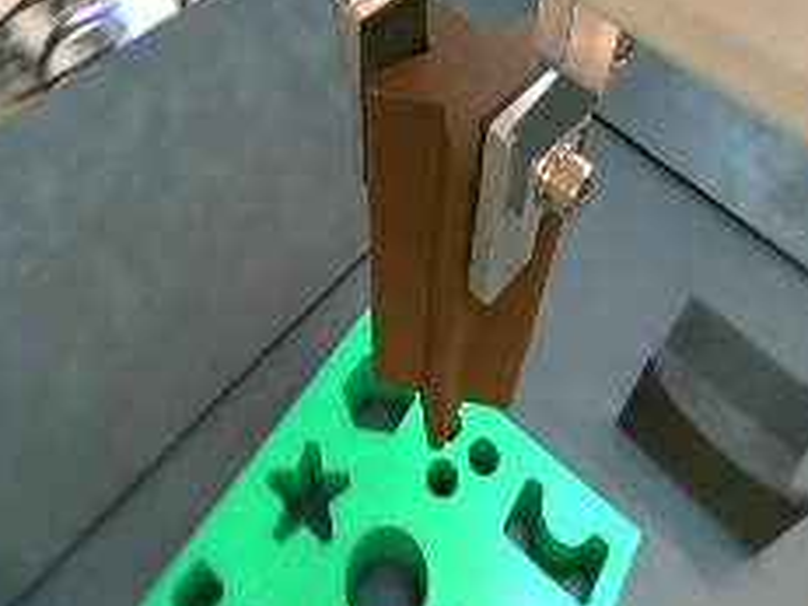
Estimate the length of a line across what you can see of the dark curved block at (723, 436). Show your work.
Physical size ≈ 11.3 cm
Edges: (683, 485), (781, 367)
Apparent size = √((781 - 683)² + (485 - 367)²) = 153 px
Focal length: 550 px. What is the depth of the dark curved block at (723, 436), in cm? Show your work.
Distance from the camera = focal length · physical size / apparent size = 550 · 11.3 / 153 = 40.6 cm
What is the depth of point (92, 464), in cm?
39.6
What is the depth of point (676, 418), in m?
0.39
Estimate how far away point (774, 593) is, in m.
0.38
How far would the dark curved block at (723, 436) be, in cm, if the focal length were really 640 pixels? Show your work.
Distance from the camera = focal length · physical size / apparent size = 640 · 11.3 / 153 = 47.3 cm
